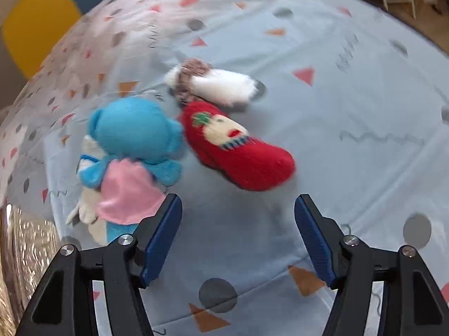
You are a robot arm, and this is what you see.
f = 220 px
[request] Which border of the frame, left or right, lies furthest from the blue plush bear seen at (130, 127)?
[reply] right
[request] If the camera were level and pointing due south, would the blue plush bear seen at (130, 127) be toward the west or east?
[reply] east
